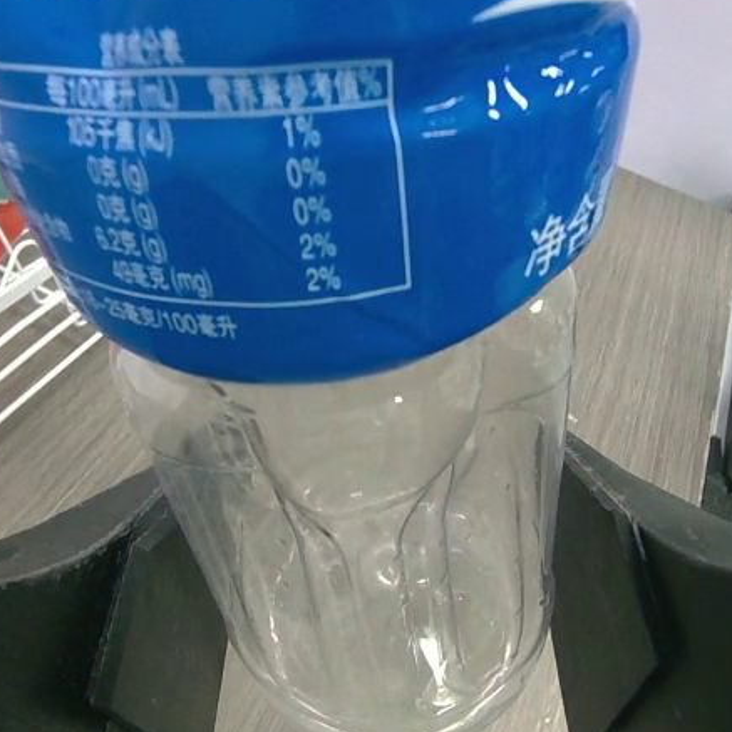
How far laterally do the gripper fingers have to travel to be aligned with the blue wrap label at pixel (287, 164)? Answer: 6 millimeters to the left, approximately.
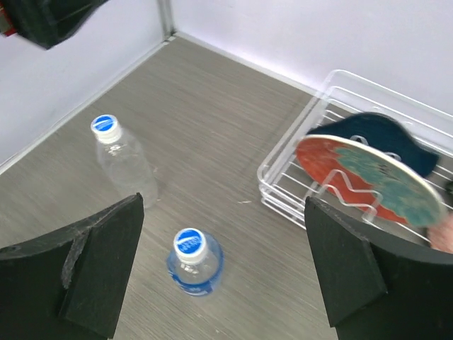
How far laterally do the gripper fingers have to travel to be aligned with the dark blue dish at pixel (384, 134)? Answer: 254 millimeters to the right, approximately.
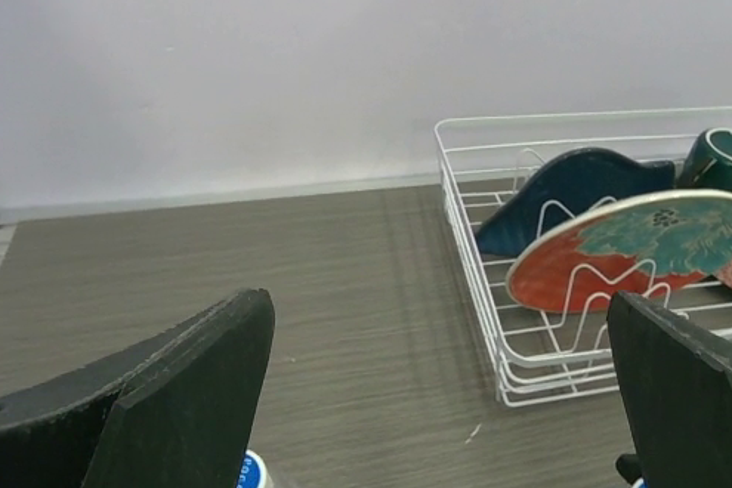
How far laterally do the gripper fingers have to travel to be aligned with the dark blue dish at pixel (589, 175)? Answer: 135 millimeters to the right, approximately.
